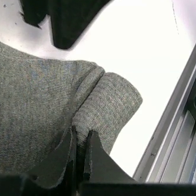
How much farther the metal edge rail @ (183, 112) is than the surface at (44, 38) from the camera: twelve centimetres.
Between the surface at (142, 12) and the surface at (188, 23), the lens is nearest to the surface at (142, 12).
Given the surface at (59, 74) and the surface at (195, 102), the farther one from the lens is the surface at (195, 102).
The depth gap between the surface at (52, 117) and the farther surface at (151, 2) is fifteen centimetres.
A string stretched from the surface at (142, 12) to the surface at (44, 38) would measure sixteen centimetres.
